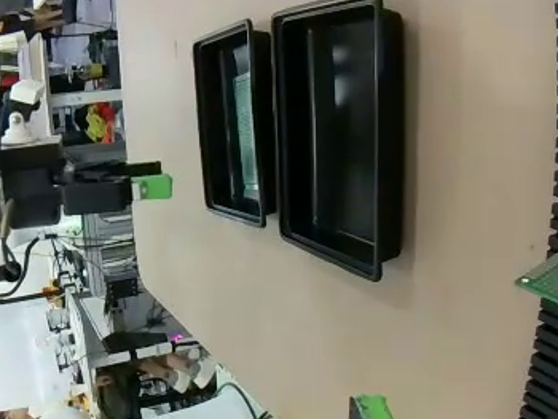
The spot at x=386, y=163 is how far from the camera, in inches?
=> The spot at x=386, y=163 appears at a camera distance of 14.6 inches.
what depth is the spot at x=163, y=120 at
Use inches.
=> Relative to the camera, the spot at x=163, y=120 sits at a depth of 32.8 inches.
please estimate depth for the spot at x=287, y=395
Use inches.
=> The estimated depth of the spot at x=287, y=395 from the camera is 23.0 inches.
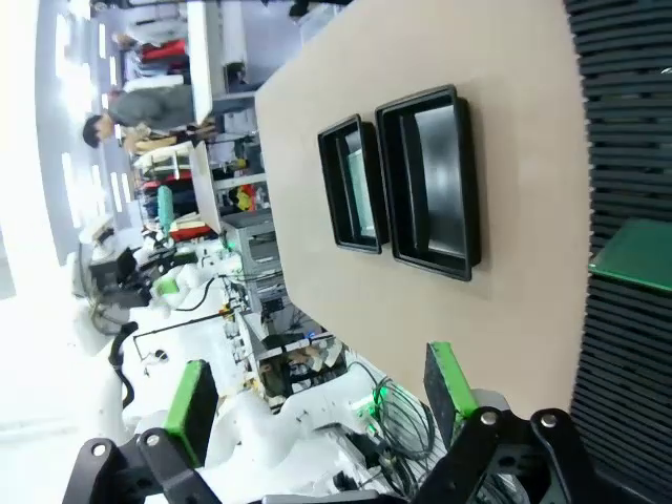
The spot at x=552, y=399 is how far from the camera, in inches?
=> The spot at x=552, y=399 appears at a camera distance of 12.3 inches.
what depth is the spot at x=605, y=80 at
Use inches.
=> Relative to the camera, the spot at x=605, y=80 sits at a depth of 7.4 inches.
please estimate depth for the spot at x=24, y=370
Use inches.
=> The estimated depth of the spot at x=24, y=370 from the camera is 123.9 inches.
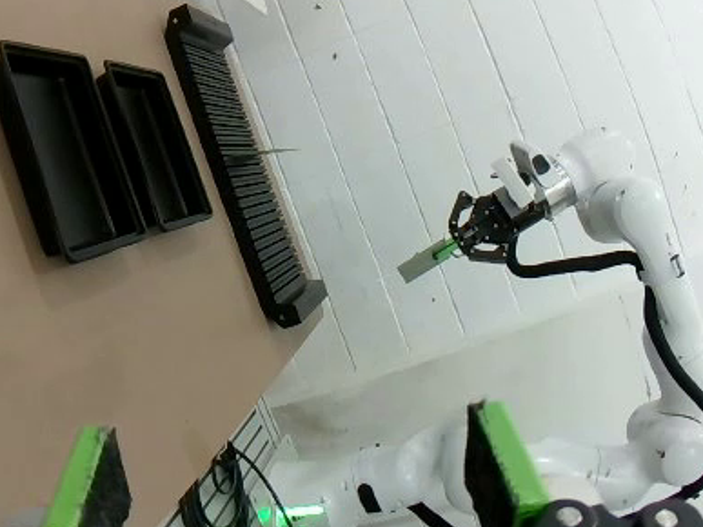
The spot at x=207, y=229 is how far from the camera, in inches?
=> The spot at x=207, y=229 appears at a camera distance of 31.9 inches.
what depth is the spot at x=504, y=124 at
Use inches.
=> Relative to the camera, the spot at x=504, y=124 sits at a depth of 77.5 inches.
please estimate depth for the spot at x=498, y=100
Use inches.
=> The estimated depth of the spot at x=498, y=100 from the camera is 77.3 inches.
